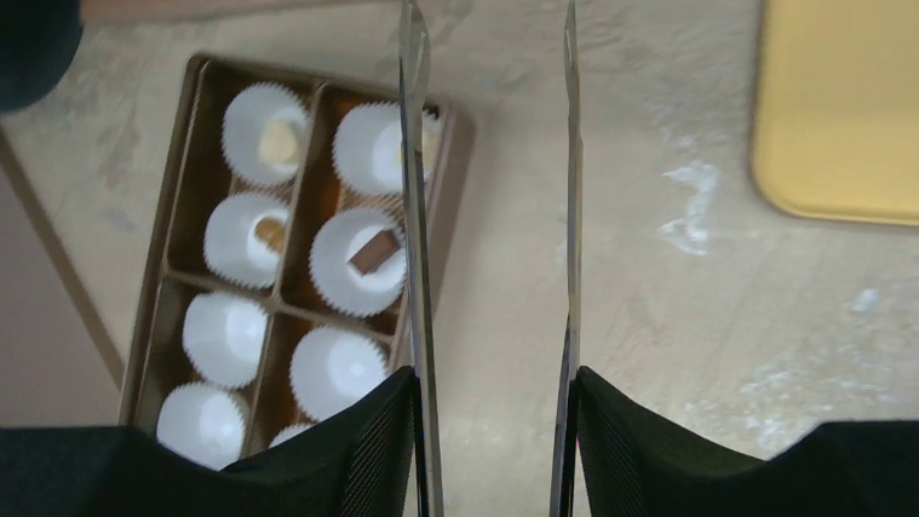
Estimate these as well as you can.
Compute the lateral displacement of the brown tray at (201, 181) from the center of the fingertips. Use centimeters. 21.9 centimeters left
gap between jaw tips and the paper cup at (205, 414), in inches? 14.3 inches
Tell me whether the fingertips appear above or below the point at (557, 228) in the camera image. below
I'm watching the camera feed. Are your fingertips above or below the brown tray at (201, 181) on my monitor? below
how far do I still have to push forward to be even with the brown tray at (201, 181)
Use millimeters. 237 millimeters
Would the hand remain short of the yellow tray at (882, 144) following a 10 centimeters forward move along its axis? yep
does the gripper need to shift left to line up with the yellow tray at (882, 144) nope
